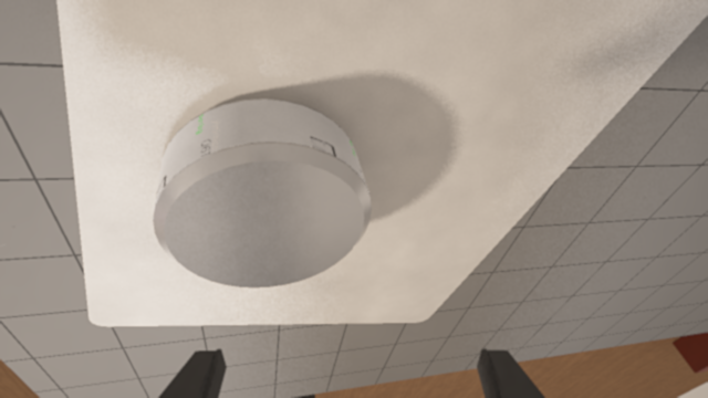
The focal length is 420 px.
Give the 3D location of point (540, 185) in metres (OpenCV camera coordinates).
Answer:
(0.106, -0.008, 0.237)

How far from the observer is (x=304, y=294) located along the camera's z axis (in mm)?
270

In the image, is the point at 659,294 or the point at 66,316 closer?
the point at 66,316

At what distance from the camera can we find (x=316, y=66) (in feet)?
0.51

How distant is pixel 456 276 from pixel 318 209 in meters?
0.17

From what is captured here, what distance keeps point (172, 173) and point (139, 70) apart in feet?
0.12

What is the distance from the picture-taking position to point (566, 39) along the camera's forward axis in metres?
0.17

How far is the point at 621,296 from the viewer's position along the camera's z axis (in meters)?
0.39

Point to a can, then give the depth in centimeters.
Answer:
(260, 195), 14.9 centimeters

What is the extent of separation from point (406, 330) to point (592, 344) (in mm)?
271

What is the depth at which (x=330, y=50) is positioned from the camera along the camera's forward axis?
152mm

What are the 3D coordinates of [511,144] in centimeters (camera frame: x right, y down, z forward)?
(7.9, -2.7, 20.8)

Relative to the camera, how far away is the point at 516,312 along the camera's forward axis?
1.196 ft

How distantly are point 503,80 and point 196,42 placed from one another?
123 mm

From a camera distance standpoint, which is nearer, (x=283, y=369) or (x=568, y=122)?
(x=568, y=122)

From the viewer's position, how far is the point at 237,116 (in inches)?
5.82

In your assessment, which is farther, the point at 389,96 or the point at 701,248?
the point at 701,248

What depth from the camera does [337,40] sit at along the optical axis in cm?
15.0
